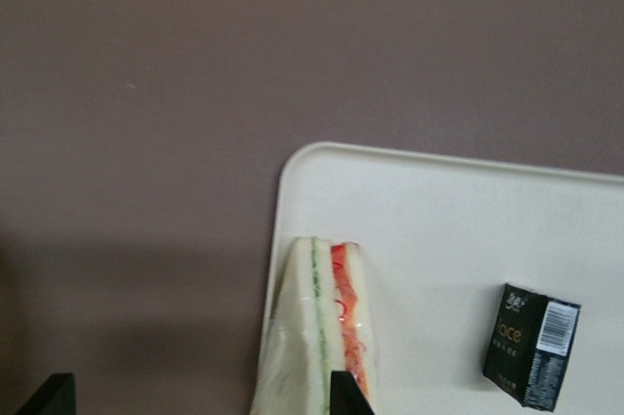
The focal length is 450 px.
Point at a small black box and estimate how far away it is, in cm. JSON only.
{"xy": [531, 345], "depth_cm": 28.6}
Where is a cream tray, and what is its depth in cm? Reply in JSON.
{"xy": [447, 206], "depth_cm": 33.5}
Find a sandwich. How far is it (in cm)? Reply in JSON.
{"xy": [322, 336], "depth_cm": 27.2}
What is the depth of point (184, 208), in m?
0.34
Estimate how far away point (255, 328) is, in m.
0.34
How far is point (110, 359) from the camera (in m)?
0.34
